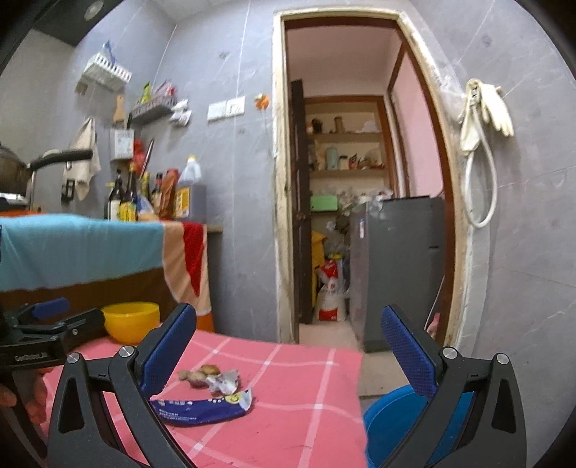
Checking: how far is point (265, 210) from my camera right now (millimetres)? 784 mm.
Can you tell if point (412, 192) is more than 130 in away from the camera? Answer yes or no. no
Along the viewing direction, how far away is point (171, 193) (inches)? The camera is 27.7 in from point (171, 193).
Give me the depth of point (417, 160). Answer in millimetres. Roughly 1381 mm.
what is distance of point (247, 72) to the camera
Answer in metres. Maybe 0.774 m.
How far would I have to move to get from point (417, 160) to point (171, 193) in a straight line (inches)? I'd say 63.5 in.
